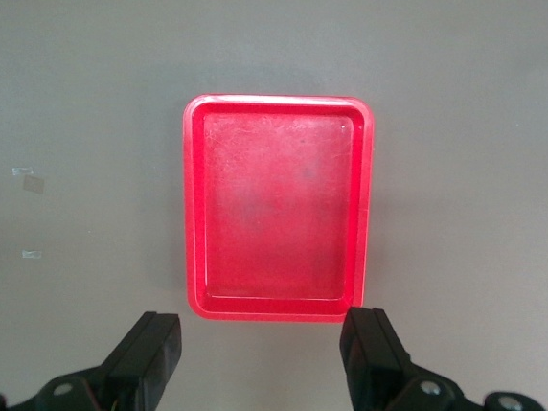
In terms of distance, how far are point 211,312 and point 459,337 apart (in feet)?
1.31

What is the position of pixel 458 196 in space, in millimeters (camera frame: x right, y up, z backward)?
(278, 13, -546)

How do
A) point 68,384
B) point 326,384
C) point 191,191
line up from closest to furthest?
point 68,384
point 191,191
point 326,384

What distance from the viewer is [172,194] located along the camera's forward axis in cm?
56.7

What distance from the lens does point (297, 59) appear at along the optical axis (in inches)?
20.50

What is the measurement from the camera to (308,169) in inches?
21.59

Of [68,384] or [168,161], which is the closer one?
[68,384]

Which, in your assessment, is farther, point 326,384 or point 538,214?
point 326,384

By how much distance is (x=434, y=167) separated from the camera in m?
0.54

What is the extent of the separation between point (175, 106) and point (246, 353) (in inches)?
15.97

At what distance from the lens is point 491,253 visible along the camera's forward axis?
56.0 cm

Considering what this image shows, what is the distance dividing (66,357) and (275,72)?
57.2 cm

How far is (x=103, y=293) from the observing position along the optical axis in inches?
23.75

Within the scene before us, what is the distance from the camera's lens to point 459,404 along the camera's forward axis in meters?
0.13

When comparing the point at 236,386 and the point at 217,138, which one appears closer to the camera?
the point at 217,138

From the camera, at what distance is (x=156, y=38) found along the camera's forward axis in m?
0.53

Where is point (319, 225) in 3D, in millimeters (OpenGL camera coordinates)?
(69, -31, -564)

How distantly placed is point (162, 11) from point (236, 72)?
13.1 centimetres

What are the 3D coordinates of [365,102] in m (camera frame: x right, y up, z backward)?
(0.132, 0.148, -0.527)

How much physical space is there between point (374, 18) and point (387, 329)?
0.46 metres

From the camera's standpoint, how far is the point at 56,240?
0.59m

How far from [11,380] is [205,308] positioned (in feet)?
1.21

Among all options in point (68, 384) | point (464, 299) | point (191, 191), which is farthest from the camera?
point (464, 299)
